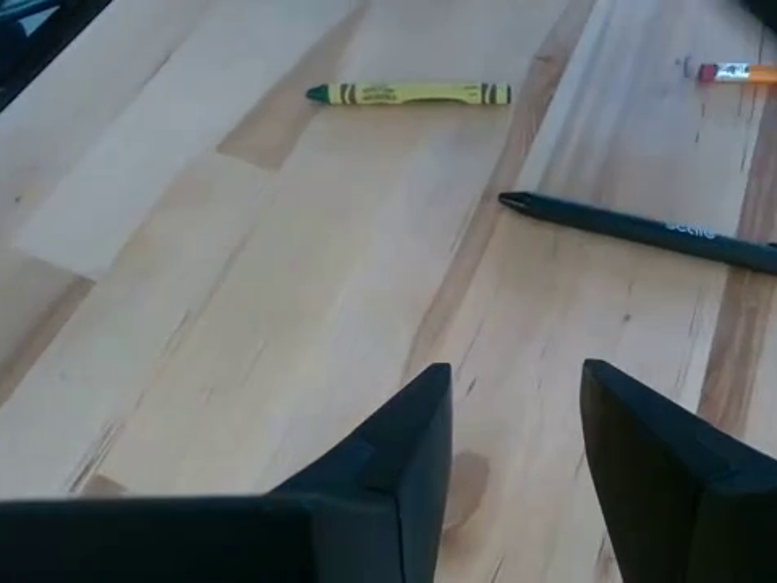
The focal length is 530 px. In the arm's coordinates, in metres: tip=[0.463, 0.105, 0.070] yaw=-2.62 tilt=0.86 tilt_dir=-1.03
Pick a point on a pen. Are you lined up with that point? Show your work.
Pen: pixel (688, 242)
Going straight down, the gripper lands at: (500, 455)
Gap right in the image: about 0.072 m
Gap up in the image: about 0.075 m
Image right, in the arm's axes = (cos(yaw), sin(yaw)) = (cos(-2.62), sin(-2.62)) = (-0.867, -0.498)
Image up, in the arm's axes = (-sin(yaw), cos(yaw)) = (0.498, -0.867)
Move = gap right * image right + gap up * image up = 0.072 * (-0.867, -0.498) + 0.075 * (0.498, -0.867) = (-0.025, -0.101) m
Target = tip + move = (0.463, 0.105) + (-0.025, -0.101) = (0.438, 0.004) m
Distance to move = sqrt((-0.025)^2 + (-0.101)^2) = 0.104 m
Lined up (within 0.02 m)? 0.104 >= 0.02, so no
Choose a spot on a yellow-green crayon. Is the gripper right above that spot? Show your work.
Yellow-green crayon: pixel (407, 94)
Going straight down, the gripper lands at: (500, 455)
Gap right in the image: about -0.036 m
Gap up in the image: about 0.150 m
Image right, in the arm's axes = (cos(yaw), sin(yaw)) = (cos(-2.62), sin(-2.62)) = (-0.867, -0.498)
Image up, in the arm's axes = (-sin(yaw), cos(yaw)) = (0.498, -0.867)
Move = gap right * image right + gap up * image up = -0.036 * (-0.867, -0.498) + 0.150 * (0.498, -0.867) = (0.106, -0.112) m
Target = tip + move = (0.463, 0.105) + (0.106, -0.112) = (0.569, -0.007) m
Distance to move = sqrt(0.106^2 + (-0.112)^2) = 0.154 m
Lined up (within 0.02 m)? 0.154 >= 0.02, so no
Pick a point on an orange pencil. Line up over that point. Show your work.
Orange pencil: pixel (755, 73)
Going straight down, the gripper lands at: (500, 455)
Gap right in the image: about 0.121 m
Gap up in the image: about 0.166 m
Image right, in the arm's axes = (cos(yaw), sin(yaw)) = (cos(-2.62), sin(-2.62)) = (-0.867, -0.498)
Image up, in the arm's axes = (-sin(yaw), cos(yaw)) = (0.498, -0.867)
Move = gap right * image right + gap up * image up = 0.121 * (-0.867, -0.498) + 0.166 * (0.498, -0.867) = (-0.022, -0.204) m
Target = tip + move = (0.463, 0.105) + (-0.022, -0.204) = (0.441, -0.099) m
Distance to move = sqrt((-0.022)^2 + (-0.204)^2) = 0.205 m
Lined up already (within 0.02 m)? 0.205 >= 0.02, so no
